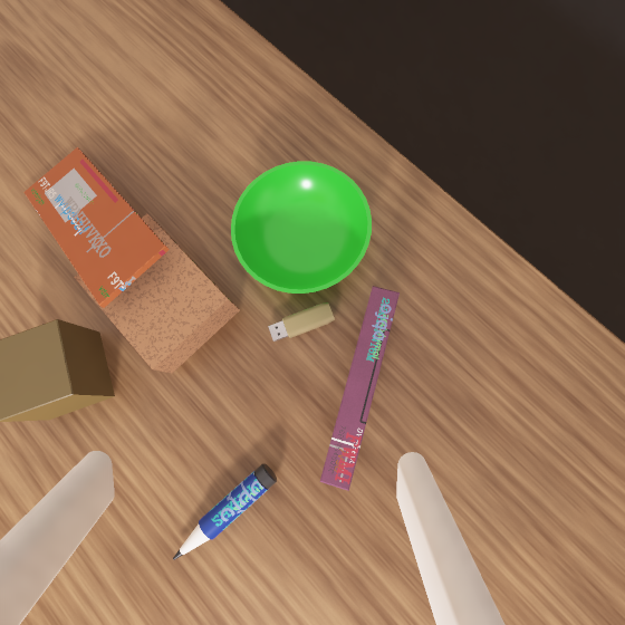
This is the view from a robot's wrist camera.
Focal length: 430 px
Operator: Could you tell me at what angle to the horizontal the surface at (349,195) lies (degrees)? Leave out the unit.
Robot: 59
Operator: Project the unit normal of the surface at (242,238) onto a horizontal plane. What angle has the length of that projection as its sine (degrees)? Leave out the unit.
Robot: 60
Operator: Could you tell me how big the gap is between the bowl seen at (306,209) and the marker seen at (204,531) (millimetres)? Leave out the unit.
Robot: 120
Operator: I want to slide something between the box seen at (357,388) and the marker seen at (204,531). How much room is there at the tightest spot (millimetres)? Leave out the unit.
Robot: 34
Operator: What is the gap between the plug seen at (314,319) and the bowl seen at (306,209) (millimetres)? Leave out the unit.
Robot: 14
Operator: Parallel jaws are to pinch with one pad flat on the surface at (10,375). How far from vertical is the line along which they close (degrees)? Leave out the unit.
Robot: 0
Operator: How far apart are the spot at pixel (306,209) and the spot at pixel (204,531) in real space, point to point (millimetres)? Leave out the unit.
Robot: 243
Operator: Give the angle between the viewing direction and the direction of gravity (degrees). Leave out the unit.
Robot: 13
